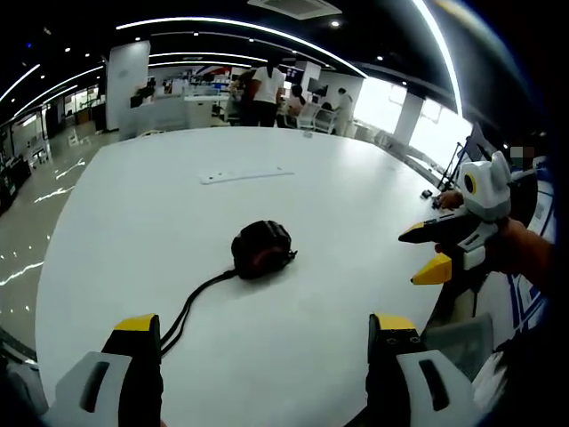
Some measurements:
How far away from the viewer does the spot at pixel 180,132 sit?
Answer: Approximately 78.4cm.
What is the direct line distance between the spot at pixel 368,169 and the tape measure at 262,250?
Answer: Approximately 87.3cm.
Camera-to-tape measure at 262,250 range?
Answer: Approximately 24.7cm.
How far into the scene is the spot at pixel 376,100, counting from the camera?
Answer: Approximately 417.1cm.
